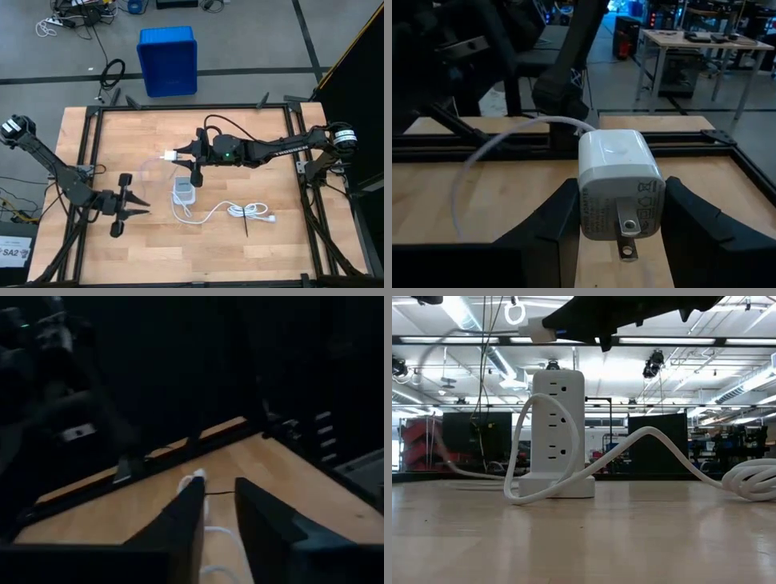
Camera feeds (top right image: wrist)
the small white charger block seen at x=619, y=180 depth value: 0.090 metres
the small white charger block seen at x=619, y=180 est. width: 0.031 metres
